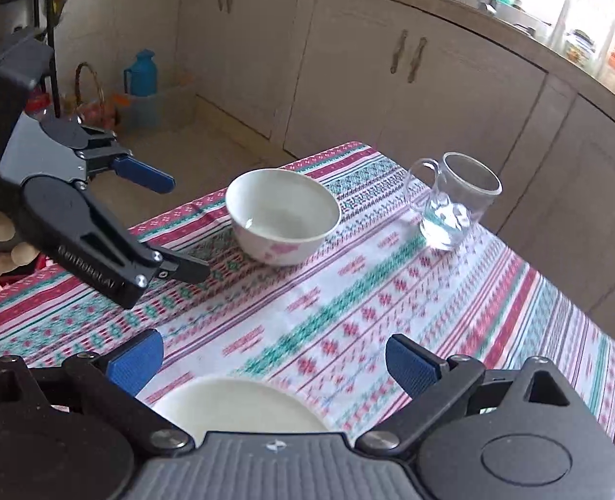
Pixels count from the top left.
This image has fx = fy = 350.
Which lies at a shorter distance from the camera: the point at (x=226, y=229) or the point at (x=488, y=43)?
The point at (x=226, y=229)
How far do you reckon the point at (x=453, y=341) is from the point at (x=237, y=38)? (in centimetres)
140.1 centimetres
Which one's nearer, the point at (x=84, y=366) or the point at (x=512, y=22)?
The point at (x=84, y=366)
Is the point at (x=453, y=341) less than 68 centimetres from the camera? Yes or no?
Yes
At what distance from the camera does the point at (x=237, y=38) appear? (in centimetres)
126.2 centimetres
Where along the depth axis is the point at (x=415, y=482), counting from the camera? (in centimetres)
4.4 centimetres
